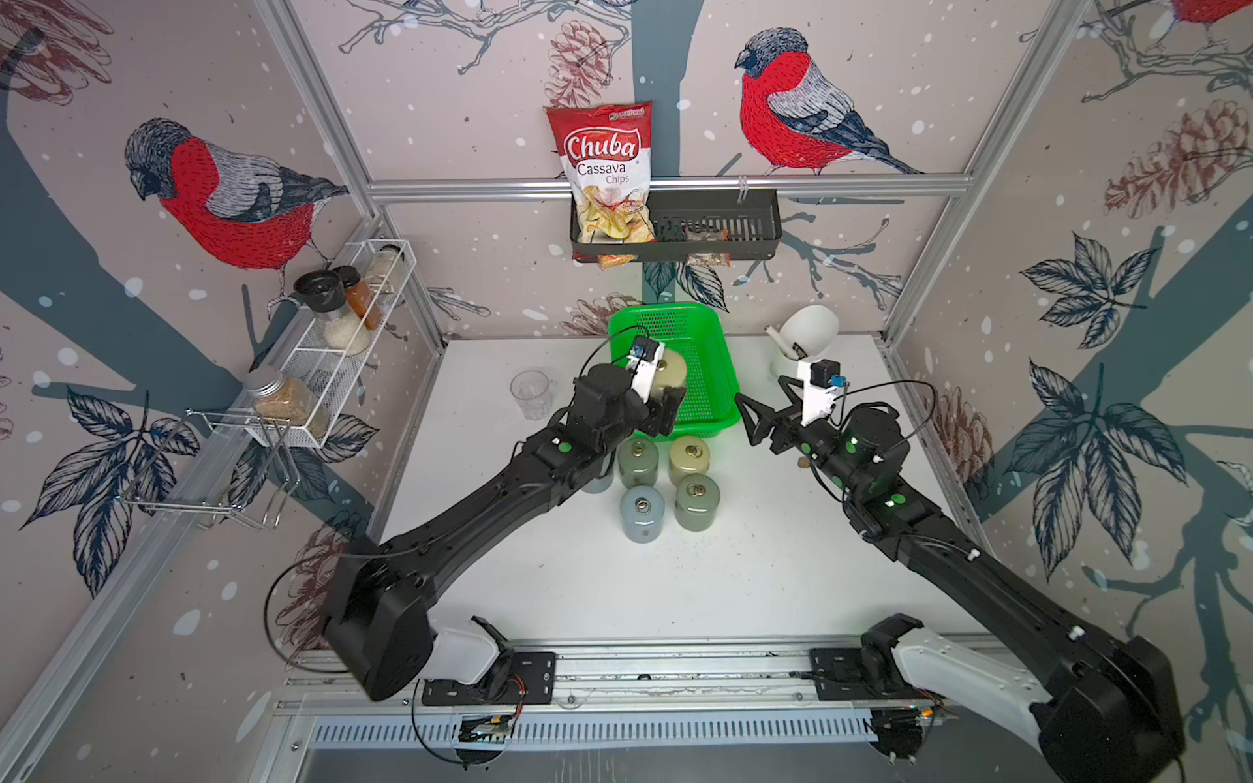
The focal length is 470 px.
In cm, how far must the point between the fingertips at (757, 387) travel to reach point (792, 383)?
5.6
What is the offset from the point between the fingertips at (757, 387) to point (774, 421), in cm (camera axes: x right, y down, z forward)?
0.3, 4.5, -8.6
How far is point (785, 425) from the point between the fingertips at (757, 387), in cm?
10.9
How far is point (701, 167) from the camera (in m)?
0.962
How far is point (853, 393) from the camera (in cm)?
61.7
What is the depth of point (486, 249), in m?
1.086
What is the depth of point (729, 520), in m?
0.922
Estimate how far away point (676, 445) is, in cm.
92.4
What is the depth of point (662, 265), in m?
1.136
